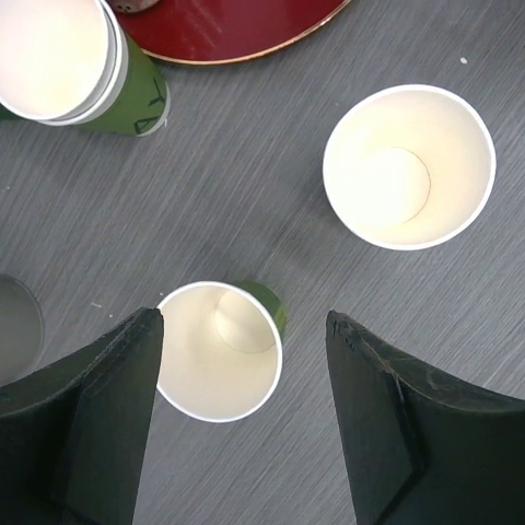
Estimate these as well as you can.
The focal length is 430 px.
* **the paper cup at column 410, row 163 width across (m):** 0.088
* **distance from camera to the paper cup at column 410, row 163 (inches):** 12.8
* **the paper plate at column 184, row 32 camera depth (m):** 0.355
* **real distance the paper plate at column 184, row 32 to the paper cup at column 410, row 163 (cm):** 21.4
